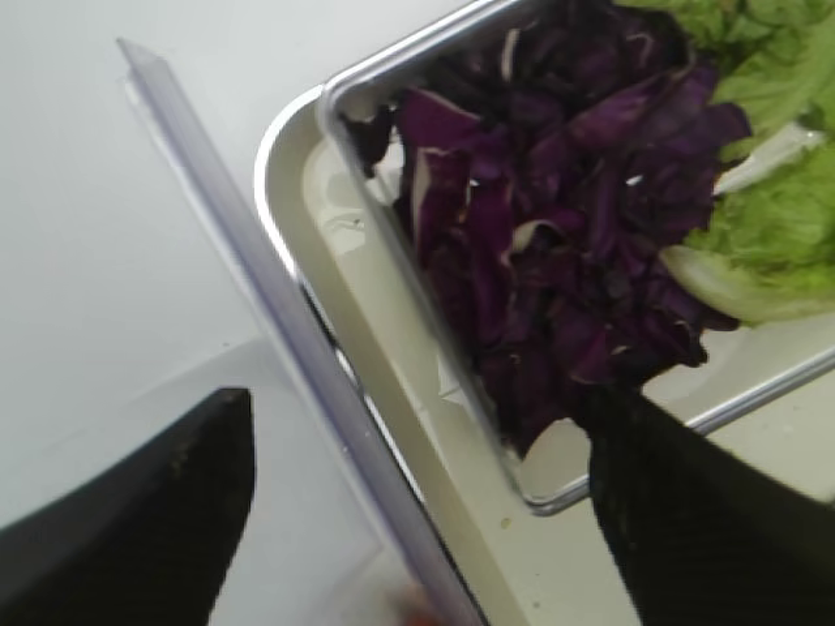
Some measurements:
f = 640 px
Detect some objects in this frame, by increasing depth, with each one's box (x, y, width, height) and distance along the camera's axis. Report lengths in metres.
1. purple cabbage: [350, 0, 400, 454], 0.199 m
2. green lettuce: [663, 145, 172, 178], 0.203 m
3. metal tray: [317, 0, 518, 516], 0.231 m

